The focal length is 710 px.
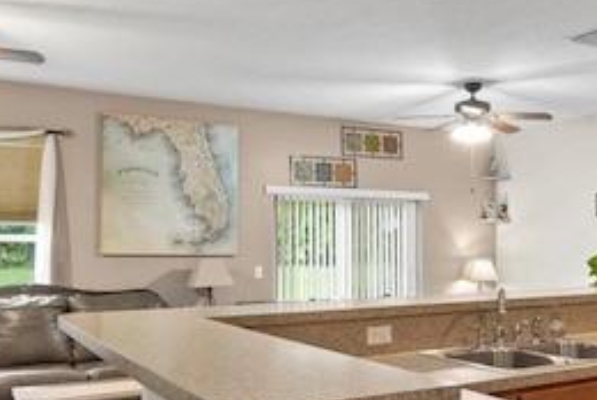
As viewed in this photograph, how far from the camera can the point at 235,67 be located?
546cm

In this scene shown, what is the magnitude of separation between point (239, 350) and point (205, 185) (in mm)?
5191

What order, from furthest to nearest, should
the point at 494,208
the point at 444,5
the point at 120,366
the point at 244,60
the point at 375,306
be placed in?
the point at 494,208
the point at 244,60
the point at 444,5
the point at 375,306
the point at 120,366

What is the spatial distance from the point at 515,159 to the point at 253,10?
4.64m

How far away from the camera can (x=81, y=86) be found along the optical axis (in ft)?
20.4

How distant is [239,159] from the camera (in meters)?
6.93

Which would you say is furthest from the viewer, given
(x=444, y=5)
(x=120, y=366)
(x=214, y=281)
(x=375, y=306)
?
(x=214, y=281)

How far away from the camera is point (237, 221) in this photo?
6.89m

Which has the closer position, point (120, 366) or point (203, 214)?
point (120, 366)

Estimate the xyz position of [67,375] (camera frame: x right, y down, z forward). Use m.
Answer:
(-1.61, 1.27, 5.19)

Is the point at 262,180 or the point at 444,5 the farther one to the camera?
the point at 262,180

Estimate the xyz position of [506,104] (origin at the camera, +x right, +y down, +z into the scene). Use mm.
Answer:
(1968, -884, 6565)

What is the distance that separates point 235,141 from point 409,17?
299cm

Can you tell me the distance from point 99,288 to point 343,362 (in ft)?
17.1

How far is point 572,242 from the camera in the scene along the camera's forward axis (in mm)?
6980

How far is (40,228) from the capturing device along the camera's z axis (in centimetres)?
616

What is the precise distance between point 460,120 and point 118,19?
9.86 ft

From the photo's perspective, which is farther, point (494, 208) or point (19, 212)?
point (494, 208)

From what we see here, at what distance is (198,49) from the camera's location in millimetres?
4991

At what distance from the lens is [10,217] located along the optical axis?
610 cm

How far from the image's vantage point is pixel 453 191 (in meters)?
8.04

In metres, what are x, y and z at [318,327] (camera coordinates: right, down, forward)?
(0.08, 0.49, 2.69)

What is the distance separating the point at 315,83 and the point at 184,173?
1.56 meters
